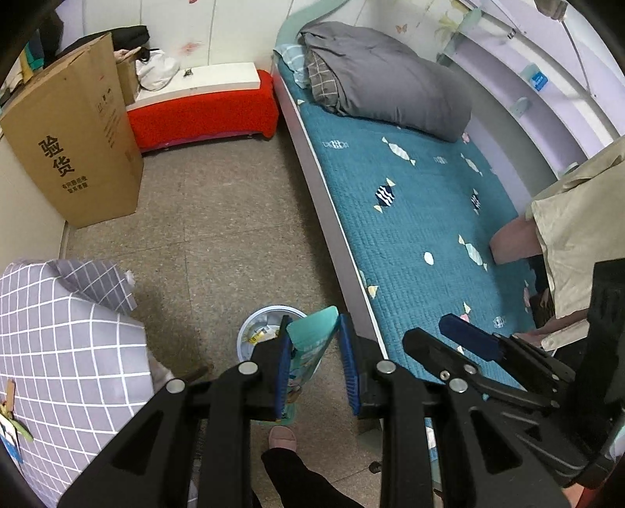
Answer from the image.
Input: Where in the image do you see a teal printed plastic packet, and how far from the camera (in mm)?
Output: (310, 340), 108 mm
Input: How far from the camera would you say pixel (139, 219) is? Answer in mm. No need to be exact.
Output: 910
